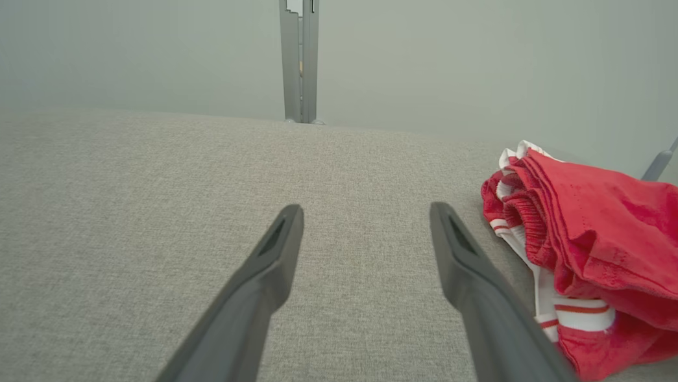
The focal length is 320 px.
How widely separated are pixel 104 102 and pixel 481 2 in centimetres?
85.4

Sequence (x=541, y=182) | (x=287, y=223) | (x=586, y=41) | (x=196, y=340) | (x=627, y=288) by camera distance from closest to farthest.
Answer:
(x=196, y=340) < (x=287, y=223) < (x=627, y=288) < (x=541, y=182) < (x=586, y=41)

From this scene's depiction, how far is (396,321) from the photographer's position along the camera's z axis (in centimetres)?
19.6

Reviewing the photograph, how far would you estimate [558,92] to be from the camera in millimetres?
701

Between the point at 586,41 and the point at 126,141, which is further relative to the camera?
the point at 586,41

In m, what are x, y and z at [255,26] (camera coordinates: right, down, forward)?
(-0.166, -0.329, 0.643)

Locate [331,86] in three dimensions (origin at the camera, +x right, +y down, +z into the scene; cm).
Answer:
(-1.5, -23.4, 71.6)

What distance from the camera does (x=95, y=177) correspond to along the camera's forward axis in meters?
0.29

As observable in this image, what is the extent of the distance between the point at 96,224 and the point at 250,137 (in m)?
0.18

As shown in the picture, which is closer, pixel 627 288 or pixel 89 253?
pixel 627 288

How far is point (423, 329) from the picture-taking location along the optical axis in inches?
7.61

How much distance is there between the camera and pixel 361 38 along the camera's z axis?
2.143ft

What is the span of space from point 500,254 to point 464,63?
1.830 feet

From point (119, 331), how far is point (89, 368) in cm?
2.1

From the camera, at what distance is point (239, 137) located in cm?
38.0

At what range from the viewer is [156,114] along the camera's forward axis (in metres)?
0.44

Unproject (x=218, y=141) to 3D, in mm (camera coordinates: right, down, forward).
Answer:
(-135, -55, 365)

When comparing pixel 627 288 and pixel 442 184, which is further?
pixel 442 184

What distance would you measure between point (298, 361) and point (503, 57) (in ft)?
2.37

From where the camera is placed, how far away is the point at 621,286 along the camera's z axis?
152 mm

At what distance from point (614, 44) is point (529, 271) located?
2.334ft

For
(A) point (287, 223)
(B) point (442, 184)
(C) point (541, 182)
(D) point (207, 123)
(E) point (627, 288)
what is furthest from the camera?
(D) point (207, 123)

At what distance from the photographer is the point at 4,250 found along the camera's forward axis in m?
0.22
